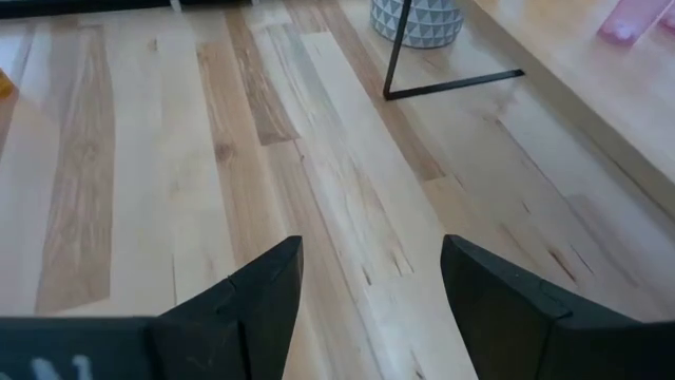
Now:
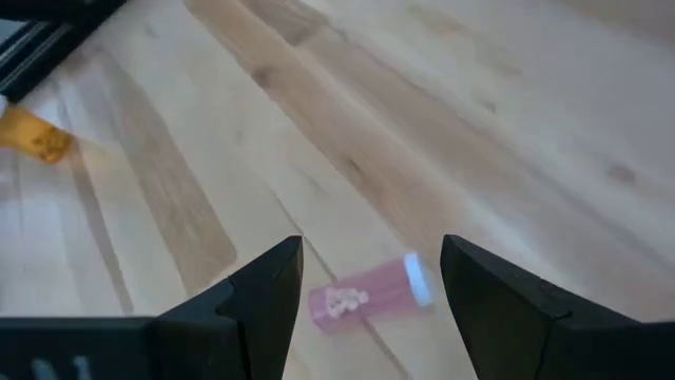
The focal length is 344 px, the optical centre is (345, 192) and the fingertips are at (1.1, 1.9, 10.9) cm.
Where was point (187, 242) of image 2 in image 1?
[66, 258]
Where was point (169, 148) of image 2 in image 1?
[105, 162]
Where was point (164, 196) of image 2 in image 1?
[71, 200]
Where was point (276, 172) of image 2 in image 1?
[186, 242]
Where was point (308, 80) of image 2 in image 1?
[255, 178]
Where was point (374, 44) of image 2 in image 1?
[318, 181]
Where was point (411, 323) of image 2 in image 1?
out of view
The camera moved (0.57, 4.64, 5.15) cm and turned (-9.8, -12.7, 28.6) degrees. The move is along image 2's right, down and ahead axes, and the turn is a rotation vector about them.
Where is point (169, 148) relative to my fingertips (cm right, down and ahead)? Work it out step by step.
In image 1: (105, 162)
Lens distortion: small
Without the rotation = (105, 162) rotated by (9.8, 12.7, -28.6) degrees = (201, 200)
Disparity in y = 200 − 148 = 52 px
Pixels from centre = 200 − 192 = 8 px
Depth = (focal length × move down − pixels from centre × move ahead) / disparity = (344 × 4.64 − 8 × 5.15) / 52 = (1596.16 − 41.2) / 52 = 1554.96 / 52 = 29.9 cm
Right of the camera ≈ -15.4 cm
Down from the camera ≈ -3.8 cm
Offset = (right, down, depth) − fingertips = (-15.4, -3.8, 29.9) − (1.1, 1.9, 10.9) = (-16.5, -5.7, 19.0) cm
Between the fingers? no
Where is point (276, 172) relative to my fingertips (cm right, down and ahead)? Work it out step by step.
In image 1: (186, 242)
Lens distortion: small
Without the rotation = (186, 242) rotated by (9.8, 12.7, -28.6) degrees = (296, 230)
Disparity in y = 230 − 172 = 58 px
Pixels from centre = 230 − 192 = 38 px
Depth = (focal length × move down − pixels from centre × move ahead) / disparity = (344 × 4.64 − 38 × 5.15) / 58 = (1596.16 − 195.7) / 58 = 1400.46 / 58 = 24.1 cm
Right of the camera = (x − centre x) × depth / focal length = (276 − 345) × 24.1 / 344 = -4.8 cm
Down from the camera = (y − centre y) × depth / focal length = (172 − 192) × 24.1 / 344 = -1.4 cm
Offset = (right, down, depth) − fingertips = (-4.8, -1.4, 24.1) − (1.1, 1.9, 10.9) = (-5.9, -3.3, 13.2) cm
Between the fingers? no
